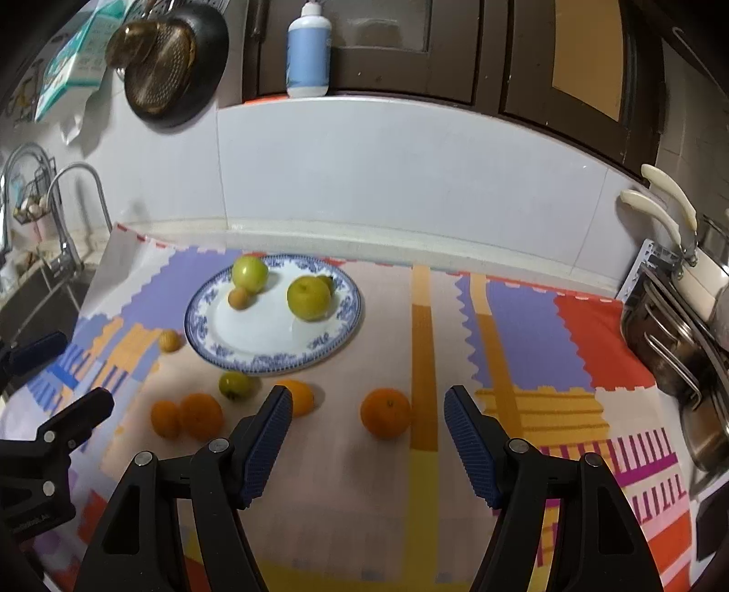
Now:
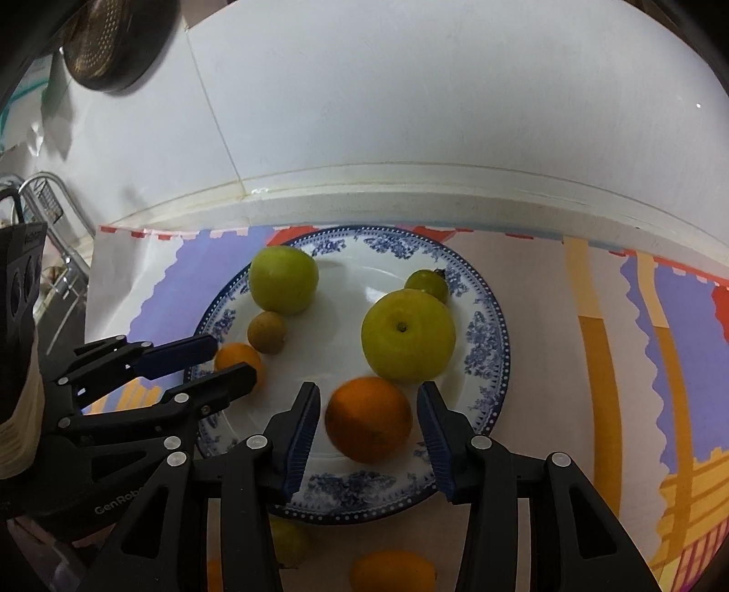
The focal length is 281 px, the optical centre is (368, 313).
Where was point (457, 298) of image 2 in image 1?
[338, 290]
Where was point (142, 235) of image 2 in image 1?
[144, 240]
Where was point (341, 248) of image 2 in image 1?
[281, 266]
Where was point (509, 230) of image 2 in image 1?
[378, 261]
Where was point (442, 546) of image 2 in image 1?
[319, 395]
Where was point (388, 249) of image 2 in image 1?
[307, 268]
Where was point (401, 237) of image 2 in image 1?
[315, 262]
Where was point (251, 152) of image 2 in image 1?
[237, 201]
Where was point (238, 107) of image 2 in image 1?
[236, 172]
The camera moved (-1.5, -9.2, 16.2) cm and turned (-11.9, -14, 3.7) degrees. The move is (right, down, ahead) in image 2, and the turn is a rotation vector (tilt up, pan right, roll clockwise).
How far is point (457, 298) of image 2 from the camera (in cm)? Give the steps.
Same point in image 1: (338, 290)
Lens distortion: small
Without the rotation = (338, 290) rotated by (11.9, 14, -3.7) degrees = (404, 229)
Parallax in y = 229 - 298 = -69 px
Pixels from centre = 229 - 313 = -84 px
Depth = (focal length · move down - pixels from centre · move ahead) / parallax = (281 · (-9.2) - (-84) · 16.2) / (-69) = (-2585.2 - (-1360.8)) / (-69) = -1224.4 / (-69) = 17.7 cm
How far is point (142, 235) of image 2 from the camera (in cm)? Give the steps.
Same point in image 1: (144, 240)
Lens distortion: too large to triangulate
Depth ≈ 29.2 cm
